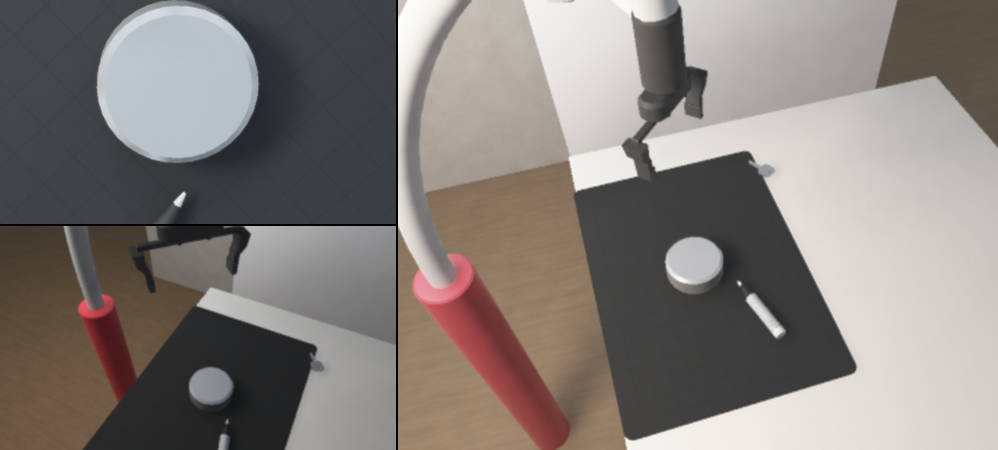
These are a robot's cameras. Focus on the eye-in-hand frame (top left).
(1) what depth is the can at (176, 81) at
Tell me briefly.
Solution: The camera is separated from the can at (176, 81) by 42.0 cm.
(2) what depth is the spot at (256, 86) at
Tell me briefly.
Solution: The camera is separated from the spot at (256, 86) by 42.8 cm.
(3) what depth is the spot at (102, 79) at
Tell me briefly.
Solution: The camera is separated from the spot at (102, 79) by 41.8 cm.
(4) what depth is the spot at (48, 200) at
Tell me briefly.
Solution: The camera is separated from the spot at (48, 200) by 46.8 cm.
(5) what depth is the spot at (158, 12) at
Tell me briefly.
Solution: The camera is separated from the spot at (158, 12) by 41.3 cm.
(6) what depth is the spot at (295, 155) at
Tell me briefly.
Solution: The camera is separated from the spot at (295, 155) by 47.3 cm.
